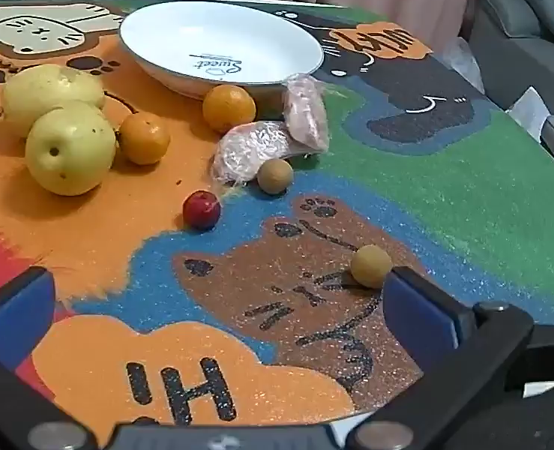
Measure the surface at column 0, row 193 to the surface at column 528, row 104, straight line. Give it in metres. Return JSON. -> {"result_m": 1.914}
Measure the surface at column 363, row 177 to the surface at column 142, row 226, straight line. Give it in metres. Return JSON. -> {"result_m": 0.193}
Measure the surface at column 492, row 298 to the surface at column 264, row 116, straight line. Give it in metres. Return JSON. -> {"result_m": 0.262}
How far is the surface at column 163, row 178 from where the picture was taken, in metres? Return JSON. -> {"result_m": 0.410}
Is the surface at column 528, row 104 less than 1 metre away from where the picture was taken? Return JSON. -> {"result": false}
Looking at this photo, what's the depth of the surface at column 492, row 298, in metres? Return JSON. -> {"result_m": 0.376}
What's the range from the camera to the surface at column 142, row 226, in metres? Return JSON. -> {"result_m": 0.366}
